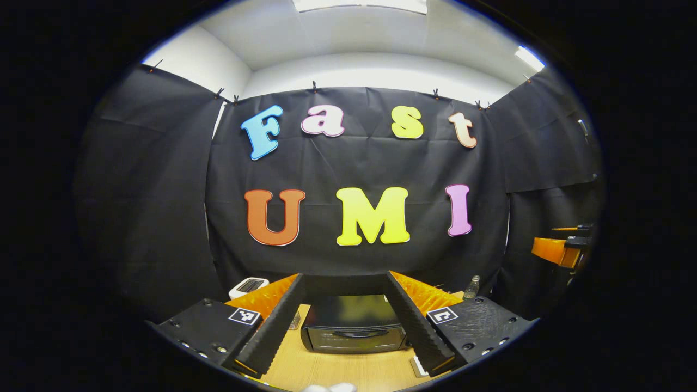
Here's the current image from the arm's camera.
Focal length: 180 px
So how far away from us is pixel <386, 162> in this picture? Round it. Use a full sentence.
Pixel <386, 162> is at a depth of 78 cm.
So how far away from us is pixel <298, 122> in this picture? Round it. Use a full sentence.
Pixel <298, 122> is at a depth of 79 cm.
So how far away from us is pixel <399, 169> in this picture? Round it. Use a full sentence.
Pixel <399, 169> is at a depth of 77 cm.
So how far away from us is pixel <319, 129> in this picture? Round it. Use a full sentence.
Pixel <319, 129> is at a depth of 79 cm.
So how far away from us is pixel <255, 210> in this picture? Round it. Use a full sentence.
Pixel <255, 210> is at a depth of 71 cm.
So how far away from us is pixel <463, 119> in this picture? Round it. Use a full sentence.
Pixel <463, 119> is at a depth of 74 cm.
